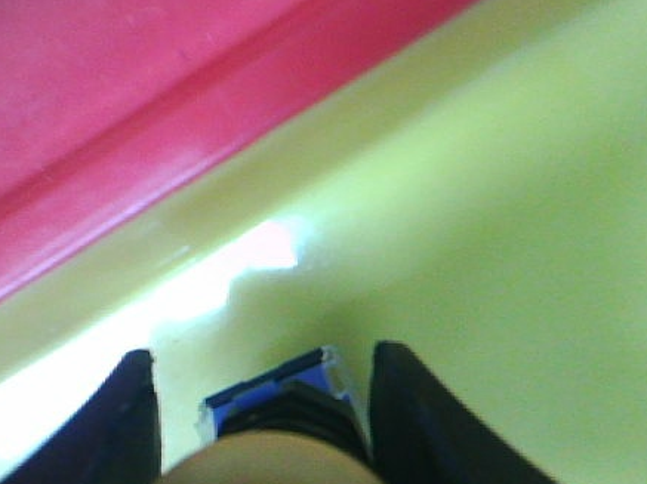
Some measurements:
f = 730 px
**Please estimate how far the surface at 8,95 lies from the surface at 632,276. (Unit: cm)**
14.3 cm

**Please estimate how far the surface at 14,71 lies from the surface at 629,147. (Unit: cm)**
13.7 cm

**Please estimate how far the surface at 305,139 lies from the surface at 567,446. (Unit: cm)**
8.6 cm

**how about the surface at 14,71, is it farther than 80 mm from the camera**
yes

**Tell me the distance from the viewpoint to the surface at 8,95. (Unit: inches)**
6.4 in

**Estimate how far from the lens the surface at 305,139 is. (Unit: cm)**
15.0 cm

